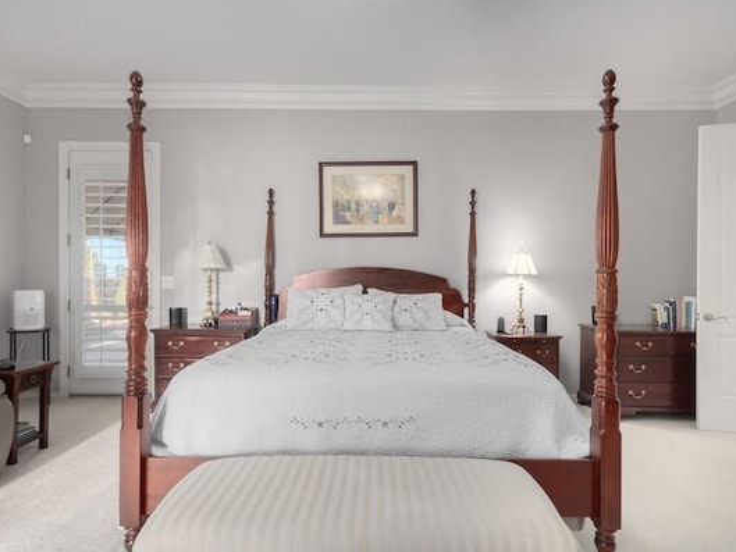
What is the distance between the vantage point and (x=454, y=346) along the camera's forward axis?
9.64 ft

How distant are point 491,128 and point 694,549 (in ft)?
12.3

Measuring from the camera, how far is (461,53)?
402cm

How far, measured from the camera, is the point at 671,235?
4741 mm

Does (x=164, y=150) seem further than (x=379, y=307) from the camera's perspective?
Yes

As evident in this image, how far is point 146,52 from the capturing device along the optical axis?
13.0 feet

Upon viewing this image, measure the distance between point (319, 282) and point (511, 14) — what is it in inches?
106

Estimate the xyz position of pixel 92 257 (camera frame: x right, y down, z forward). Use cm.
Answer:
(-271, -18, 476)

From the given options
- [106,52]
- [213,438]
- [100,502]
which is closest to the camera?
[213,438]

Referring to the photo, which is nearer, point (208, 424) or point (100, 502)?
point (208, 424)

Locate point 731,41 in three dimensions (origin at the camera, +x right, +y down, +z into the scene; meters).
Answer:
(2.81, -1.82, 3.78)

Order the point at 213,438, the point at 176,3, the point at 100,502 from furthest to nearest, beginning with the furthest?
the point at 176,3, the point at 100,502, the point at 213,438

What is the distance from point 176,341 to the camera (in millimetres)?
4283

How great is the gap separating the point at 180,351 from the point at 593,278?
3.96 m

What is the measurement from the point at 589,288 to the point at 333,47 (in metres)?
3.24

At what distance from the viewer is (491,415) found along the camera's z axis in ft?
6.89

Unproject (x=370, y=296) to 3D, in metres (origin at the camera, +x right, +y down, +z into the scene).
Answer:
(0.02, 0.18, 4.14)

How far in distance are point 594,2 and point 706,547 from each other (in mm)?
3225

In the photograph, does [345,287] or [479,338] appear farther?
[345,287]

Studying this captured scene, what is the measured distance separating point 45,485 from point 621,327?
4577 millimetres

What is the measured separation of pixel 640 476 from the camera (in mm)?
2960

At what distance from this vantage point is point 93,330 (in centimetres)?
477

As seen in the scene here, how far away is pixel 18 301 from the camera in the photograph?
4210 mm
